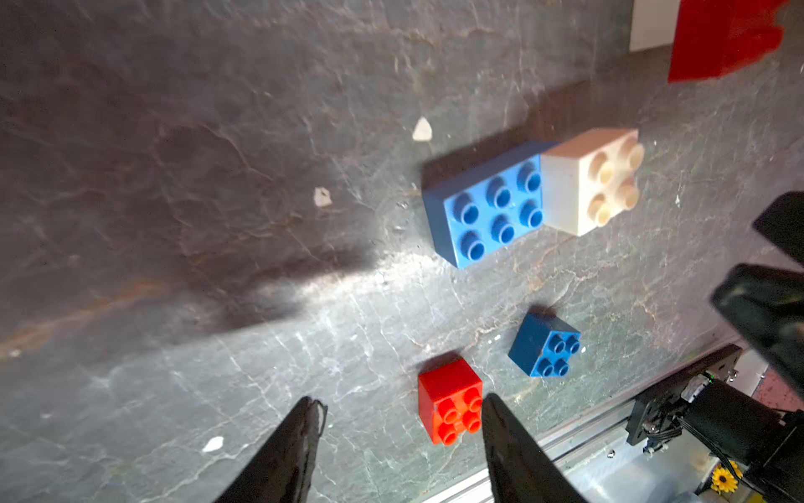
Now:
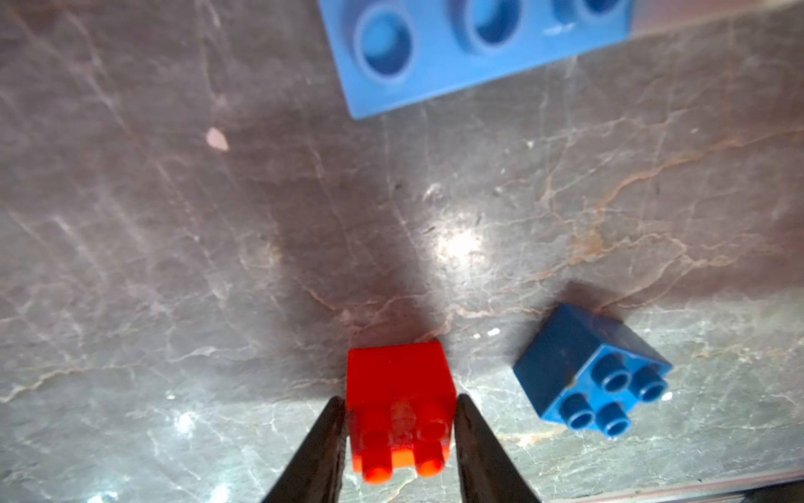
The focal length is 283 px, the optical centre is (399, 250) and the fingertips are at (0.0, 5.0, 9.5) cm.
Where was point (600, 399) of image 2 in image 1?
[554, 358]
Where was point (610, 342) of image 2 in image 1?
[553, 329]
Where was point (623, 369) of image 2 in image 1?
[561, 340]
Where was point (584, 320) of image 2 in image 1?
[539, 320]
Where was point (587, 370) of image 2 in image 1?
[546, 345]
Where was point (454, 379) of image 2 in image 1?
[481, 374]
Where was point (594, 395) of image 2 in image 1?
[551, 357]
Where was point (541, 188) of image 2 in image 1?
[512, 264]
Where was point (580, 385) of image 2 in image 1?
[545, 354]
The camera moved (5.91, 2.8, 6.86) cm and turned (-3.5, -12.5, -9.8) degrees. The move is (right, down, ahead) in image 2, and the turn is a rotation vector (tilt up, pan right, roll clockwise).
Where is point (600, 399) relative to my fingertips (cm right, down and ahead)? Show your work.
Match in image 1: (554, 358)
Lens distortion: small, but non-square pixels can throw off triangulation
Depth ≈ 9.1 cm
Right of the camera ≈ 6.5 cm
Down from the camera ≈ 4.5 cm
From the fingertips = (right, down, depth) − fingertips = (6.5, 4.5, 9.1) − (0.0, 5.0, 9.5) = (6.5, -0.5, -0.4) cm
Between the fingers? no
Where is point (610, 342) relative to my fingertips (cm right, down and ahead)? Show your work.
Match in image 1: (553, 329)
Lens distortion: small, but non-square pixels can throw off triangulation
Depth ≈ 8.3 cm
Right of the camera ≈ 6.2 cm
Down from the camera ≈ 2.5 cm
From the fingertips = (right, down, depth) − fingertips = (6.2, 2.5, 8.3) − (0.0, 5.0, 9.5) = (6.2, -2.5, -1.2) cm
Between the fingers? no
